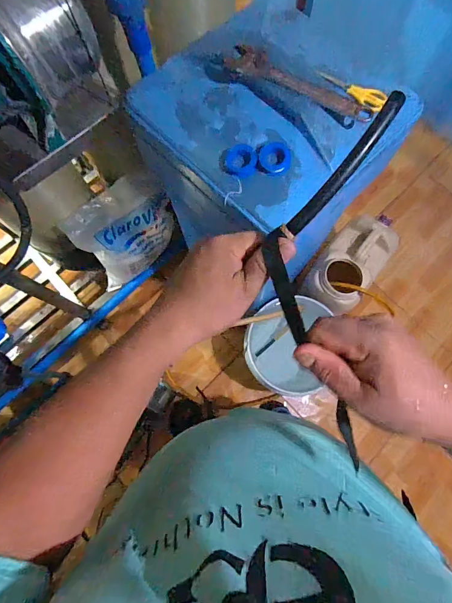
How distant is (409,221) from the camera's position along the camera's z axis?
4.641 feet

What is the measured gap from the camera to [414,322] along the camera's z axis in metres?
1.39

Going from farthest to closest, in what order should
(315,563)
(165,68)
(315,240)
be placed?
1. (315,240)
2. (165,68)
3. (315,563)

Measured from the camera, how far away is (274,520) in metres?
0.24

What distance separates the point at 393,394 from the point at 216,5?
92.9cm

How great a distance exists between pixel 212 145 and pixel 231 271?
34.0 centimetres

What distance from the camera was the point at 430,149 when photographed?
1465 mm

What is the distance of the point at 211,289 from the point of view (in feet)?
0.89

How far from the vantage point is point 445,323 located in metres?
1.35

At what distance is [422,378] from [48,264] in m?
1.24

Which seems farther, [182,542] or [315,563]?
[182,542]

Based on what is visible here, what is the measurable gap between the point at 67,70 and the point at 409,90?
1.51m

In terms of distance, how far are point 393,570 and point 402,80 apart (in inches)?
71.38

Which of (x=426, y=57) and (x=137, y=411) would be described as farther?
(x=426, y=57)

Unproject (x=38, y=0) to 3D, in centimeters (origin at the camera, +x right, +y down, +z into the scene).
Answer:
(-23.9, -38.5, 43.1)

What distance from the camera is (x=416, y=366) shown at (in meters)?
0.23

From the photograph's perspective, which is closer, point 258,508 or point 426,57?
point 258,508

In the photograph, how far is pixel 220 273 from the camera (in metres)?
0.27

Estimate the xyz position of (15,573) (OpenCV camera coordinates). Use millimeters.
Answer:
(-133, 172, 228)

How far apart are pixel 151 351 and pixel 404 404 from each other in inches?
7.28

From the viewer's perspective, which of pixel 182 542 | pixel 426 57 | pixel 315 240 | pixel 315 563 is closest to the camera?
pixel 315 563

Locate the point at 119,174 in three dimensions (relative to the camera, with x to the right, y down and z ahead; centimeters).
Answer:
(-29.0, -34.8, 92.8)

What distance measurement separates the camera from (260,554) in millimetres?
224
